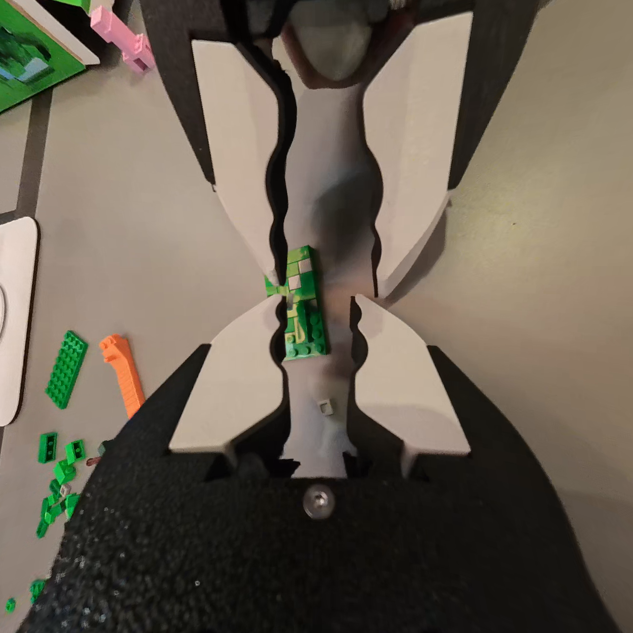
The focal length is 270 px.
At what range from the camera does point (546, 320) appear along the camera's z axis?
0.374 ft

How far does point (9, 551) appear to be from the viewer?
257 mm

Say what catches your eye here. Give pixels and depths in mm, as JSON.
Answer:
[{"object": "tiny grey tile", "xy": [325, 407], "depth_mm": 147}, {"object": "grey table", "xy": [513, 274], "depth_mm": 120}, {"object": "green box", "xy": [31, 65], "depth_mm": 277}, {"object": "small green lego assembly", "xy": [303, 308], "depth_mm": 151}]

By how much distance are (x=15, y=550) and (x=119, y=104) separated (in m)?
0.436

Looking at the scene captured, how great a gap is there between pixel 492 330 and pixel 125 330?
26.0 centimetres

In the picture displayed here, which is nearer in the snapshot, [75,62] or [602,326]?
[602,326]

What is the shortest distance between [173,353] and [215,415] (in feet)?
0.496

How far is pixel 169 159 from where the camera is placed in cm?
21.8

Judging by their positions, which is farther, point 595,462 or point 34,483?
point 34,483

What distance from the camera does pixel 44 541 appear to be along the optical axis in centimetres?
23.6

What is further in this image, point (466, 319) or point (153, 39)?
point (466, 319)

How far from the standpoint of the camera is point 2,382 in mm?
284

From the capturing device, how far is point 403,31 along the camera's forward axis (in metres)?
0.067

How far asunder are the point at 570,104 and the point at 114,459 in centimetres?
20.9

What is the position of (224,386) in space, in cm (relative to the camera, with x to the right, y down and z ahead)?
(-2.7, 2.0, 7.8)

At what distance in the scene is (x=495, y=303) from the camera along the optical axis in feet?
0.400

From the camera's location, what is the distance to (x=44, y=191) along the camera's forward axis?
0.296 meters

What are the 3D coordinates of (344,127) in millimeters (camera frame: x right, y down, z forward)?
(17, -114, 159)
